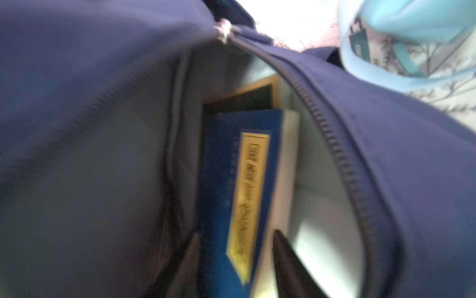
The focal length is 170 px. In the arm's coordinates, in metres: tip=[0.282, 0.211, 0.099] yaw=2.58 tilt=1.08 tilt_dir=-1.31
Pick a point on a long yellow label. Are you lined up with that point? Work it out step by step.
Long yellow label: at (250, 193)
Going straight down, the gripper lands at: (253, 234)
Error right in the picture ≈ -0.003 m
Error up in the picture ≈ 0.023 m
Picture right, in the arm's axes = (cos(yaw), sin(yaw)) = (cos(2.58), sin(2.58)) = (-0.846, 0.533)
Picture up, in the arm's axes = (-sin(yaw), cos(yaw)) = (-0.533, -0.846)
Move = error right × picture right + error up × picture up = -0.003 × (-0.846, 0.533) + 0.023 × (-0.533, -0.846) = (-0.010, -0.021) m
Goal = tip + move = (0.282, 0.211) + (-0.010, -0.021) = (0.272, 0.190) m
Distance to move = √((-0.010)² + (-0.021)²) = 0.023 m
Lined up (within 0.02 m)? 0.023 ≥ 0.02, so no
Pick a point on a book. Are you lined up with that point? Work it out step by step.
Book: at (223, 167)
Going straight down, the gripper lands at: (253, 234)
Error right in the picture ≈ -0.035 m
Error up in the picture ≈ 0.041 m
Picture right, in the arm's axes = (cos(yaw), sin(yaw)) = (cos(2.58), sin(2.58)) = (-0.846, 0.533)
Picture up, in the arm's axes = (-sin(yaw), cos(yaw)) = (-0.533, -0.846)
Move = error right × picture right + error up × picture up = -0.035 × (-0.846, 0.533) + 0.041 × (-0.533, -0.846) = (0.008, -0.053) m
Goal = tip + move = (0.282, 0.211) + (0.008, -0.053) = (0.290, 0.158) m
Distance to move = √(0.008² + (-0.053)²) = 0.054 m
Lined up (within 0.02 m)? 0.054 ≥ 0.02, so no
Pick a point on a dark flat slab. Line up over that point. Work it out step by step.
Dark flat slab: at (247, 95)
Going straight down, the gripper lands at: (253, 234)
Error right in the picture ≈ -0.012 m
Error up in the picture ≈ 0.094 m
Picture right, in the arm's axes = (cos(yaw), sin(yaw)) = (cos(2.58), sin(2.58)) = (-0.846, 0.533)
Picture up, in the arm's axes = (-sin(yaw), cos(yaw)) = (-0.533, -0.846)
Move = error right × picture right + error up × picture up = -0.012 × (-0.846, 0.533) + 0.094 × (-0.533, -0.846) = (-0.040, -0.086) m
Goal = tip + move = (0.282, 0.211) + (-0.040, -0.086) = (0.242, 0.125) m
Distance to move = √((-0.040)² + (-0.086)²) = 0.095 m
Lined up already (within 0.02 m)? 0.095 ≥ 0.02, so no
